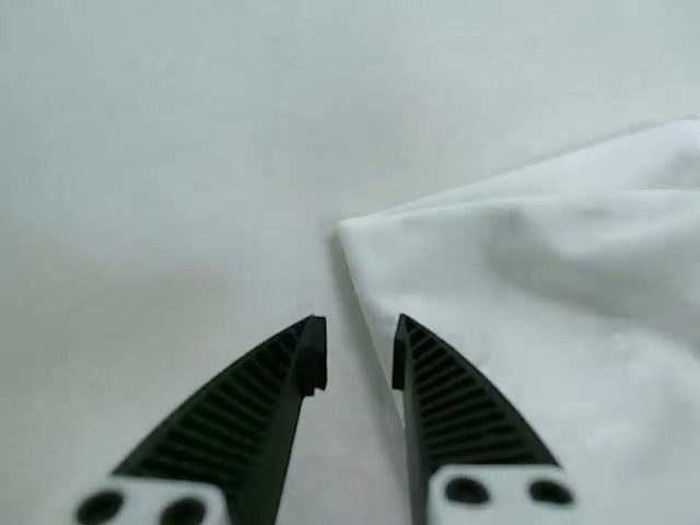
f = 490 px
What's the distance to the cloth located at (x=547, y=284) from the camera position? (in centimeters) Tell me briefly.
About 20.2 centimetres from the camera.
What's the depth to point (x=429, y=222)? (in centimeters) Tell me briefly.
I'd say 20.2 centimetres.
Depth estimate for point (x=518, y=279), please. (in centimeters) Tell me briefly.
20.2 centimetres.
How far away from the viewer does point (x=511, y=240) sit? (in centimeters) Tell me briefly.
20.2 centimetres, roughly.
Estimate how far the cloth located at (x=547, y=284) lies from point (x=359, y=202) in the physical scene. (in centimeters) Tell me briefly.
Around 8.4 centimetres.
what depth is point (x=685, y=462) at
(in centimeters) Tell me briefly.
Roughly 20.4 centimetres from the viewpoint.
